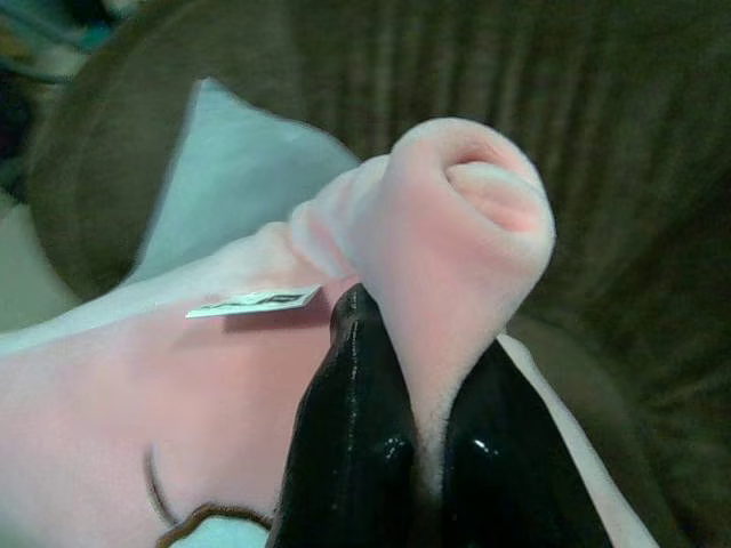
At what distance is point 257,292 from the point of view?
0.449 ft

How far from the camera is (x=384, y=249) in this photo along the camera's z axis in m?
0.067

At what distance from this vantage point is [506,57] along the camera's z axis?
16.81 inches

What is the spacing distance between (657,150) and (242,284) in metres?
0.393

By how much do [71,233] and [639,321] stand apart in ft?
1.847

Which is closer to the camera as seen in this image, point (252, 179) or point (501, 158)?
point (501, 158)

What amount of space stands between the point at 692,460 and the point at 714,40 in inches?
13.58

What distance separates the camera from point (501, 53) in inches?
16.82

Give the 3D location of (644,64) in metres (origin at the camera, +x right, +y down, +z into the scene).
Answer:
(0.230, -0.170, 0.381)

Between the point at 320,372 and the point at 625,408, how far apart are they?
51.5cm

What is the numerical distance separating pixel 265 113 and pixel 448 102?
0.626 ft

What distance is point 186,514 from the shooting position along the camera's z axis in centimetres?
10.7

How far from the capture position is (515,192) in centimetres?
6.6

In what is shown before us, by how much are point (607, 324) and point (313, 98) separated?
15.15 inches

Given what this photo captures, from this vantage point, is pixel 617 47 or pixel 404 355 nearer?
pixel 404 355

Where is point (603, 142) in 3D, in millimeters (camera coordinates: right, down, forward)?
(212, -115, 412)

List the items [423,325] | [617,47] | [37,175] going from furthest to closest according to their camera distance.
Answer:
[37,175], [617,47], [423,325]

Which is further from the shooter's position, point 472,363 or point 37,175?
point 37,175

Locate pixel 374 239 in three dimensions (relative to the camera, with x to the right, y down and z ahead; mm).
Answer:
(1, -5, 70)

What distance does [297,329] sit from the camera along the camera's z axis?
12.3 cm

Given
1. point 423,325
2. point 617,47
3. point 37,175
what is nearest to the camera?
point 423,325

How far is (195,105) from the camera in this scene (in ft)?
1.523

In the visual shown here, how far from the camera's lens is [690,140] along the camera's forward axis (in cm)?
37.6
